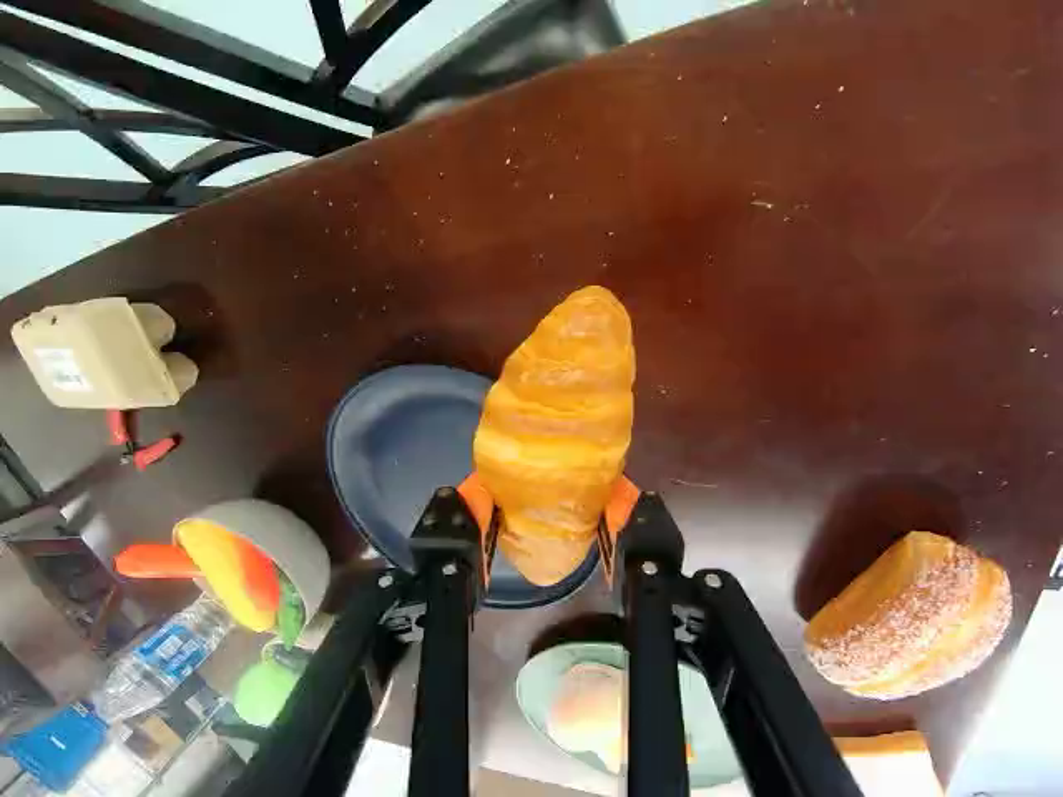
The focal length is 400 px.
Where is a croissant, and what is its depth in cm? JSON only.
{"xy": [558, 400], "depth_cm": 13.8}
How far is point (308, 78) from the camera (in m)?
0.43
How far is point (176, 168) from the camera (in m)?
0.55
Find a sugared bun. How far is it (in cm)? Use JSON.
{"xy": [911, 623], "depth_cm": 22.8}
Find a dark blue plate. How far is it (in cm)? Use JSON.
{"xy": [396, 450], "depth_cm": 34.1}
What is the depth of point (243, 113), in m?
0.40
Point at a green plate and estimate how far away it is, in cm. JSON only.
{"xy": [710, 744], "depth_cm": 40.5}
